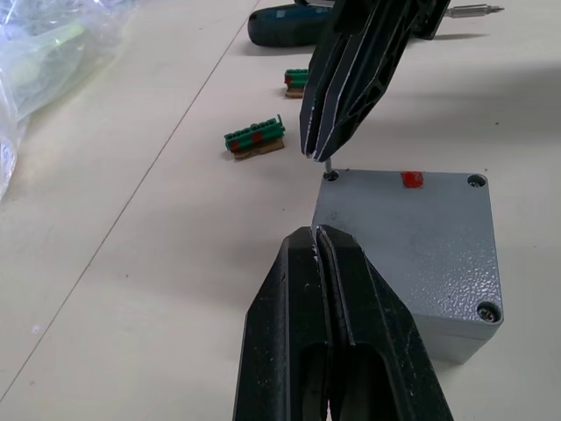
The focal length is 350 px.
camera proximity point [338, 280] vs point [79, 231]: Point [338, 280]
closer to viewer point [403, 237] vs the dark blue electric screwdriver near [289, 22]: Point [403, 237]
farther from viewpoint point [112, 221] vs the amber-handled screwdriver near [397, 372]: Not found
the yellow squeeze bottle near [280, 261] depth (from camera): Not in the image
point [467, 191] z distance from camera: 5.9 inches
